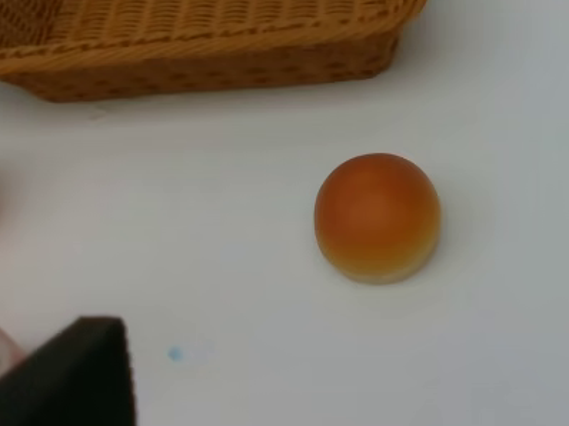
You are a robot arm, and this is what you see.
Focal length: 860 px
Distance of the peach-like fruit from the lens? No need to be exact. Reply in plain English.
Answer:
The camera is 16 inches from the peach-like fruit.
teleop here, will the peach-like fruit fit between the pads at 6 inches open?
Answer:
Yep.
